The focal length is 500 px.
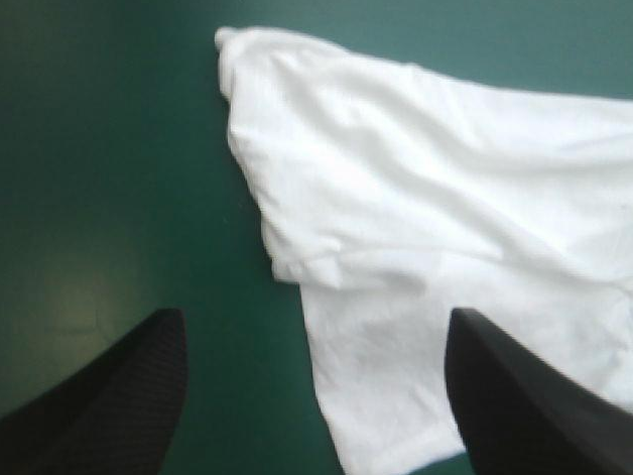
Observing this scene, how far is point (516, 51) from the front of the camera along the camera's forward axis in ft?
1.001

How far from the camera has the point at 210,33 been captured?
0.298m

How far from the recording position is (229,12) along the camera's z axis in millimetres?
299

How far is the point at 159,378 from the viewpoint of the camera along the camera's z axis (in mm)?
102

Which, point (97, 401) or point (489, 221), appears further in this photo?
point (489, 221)

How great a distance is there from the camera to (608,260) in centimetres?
30.6

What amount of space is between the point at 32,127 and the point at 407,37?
0.757ft

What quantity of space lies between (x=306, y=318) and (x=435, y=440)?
4.09 inches

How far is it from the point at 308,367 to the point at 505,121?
0.190 m

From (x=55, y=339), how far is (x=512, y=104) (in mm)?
305

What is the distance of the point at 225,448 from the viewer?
0.303m

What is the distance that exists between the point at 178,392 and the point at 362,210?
7.63 inches

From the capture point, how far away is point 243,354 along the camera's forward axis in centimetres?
30.2

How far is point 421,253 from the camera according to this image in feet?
0.968

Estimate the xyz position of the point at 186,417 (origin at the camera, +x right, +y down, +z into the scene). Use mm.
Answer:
(-76, 106, 302)

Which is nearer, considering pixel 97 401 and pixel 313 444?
pixel 97 401

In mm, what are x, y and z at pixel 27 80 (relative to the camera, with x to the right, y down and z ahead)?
(-171, -93, 293)

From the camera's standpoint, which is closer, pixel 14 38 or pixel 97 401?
pixel 97 401

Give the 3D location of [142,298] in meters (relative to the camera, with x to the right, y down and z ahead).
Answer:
(-0.103, 0.036, 0.299)

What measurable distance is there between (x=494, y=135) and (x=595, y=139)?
62mm

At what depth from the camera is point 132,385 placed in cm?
9.0
